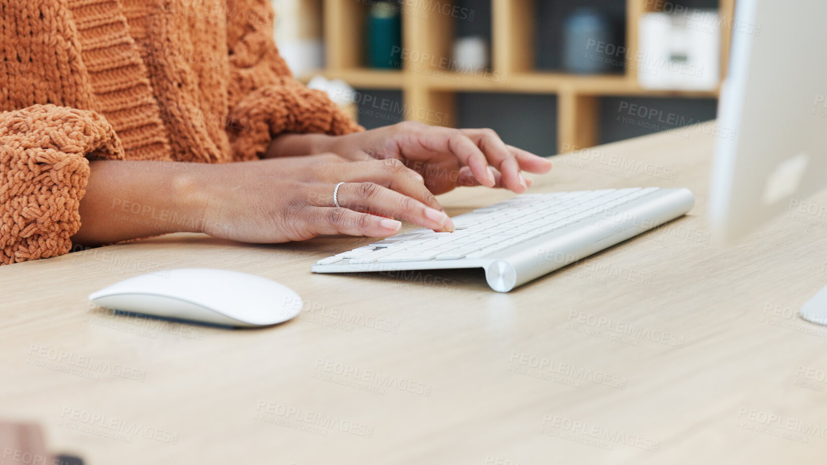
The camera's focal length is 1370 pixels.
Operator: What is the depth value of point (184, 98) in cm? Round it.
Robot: About 105 cm
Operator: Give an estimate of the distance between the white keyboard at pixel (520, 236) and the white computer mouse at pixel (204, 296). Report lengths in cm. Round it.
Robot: About 19 cm
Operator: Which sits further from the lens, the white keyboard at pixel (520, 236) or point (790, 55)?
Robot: The white keyboard at pixel (520, 236)
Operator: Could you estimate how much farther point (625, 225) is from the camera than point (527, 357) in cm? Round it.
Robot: About 19 cm
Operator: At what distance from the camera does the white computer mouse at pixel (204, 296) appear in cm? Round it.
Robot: About 69 cm
